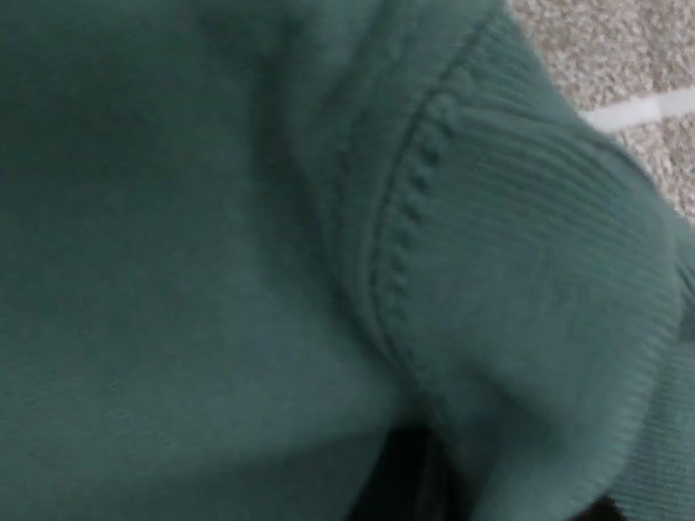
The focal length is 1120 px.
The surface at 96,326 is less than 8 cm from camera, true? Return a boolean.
false
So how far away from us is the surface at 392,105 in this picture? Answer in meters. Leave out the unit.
0.104
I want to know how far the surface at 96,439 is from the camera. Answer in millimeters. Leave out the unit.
120
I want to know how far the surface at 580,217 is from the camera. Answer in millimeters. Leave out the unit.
100
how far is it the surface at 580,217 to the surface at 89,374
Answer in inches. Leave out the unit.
2.1
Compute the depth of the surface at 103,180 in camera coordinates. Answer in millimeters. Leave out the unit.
115
